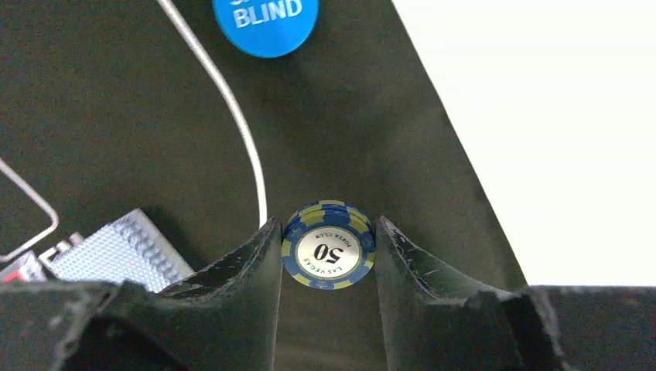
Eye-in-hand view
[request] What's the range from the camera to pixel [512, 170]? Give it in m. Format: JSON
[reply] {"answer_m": 0.189}
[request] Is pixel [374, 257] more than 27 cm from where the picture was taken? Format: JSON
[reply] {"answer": false}
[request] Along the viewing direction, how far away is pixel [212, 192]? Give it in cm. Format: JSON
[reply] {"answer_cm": 20.7}
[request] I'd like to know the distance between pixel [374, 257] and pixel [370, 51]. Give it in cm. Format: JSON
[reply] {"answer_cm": 10.3}
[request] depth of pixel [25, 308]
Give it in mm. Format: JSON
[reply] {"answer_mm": 34}
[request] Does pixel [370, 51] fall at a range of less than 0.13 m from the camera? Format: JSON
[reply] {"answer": false}
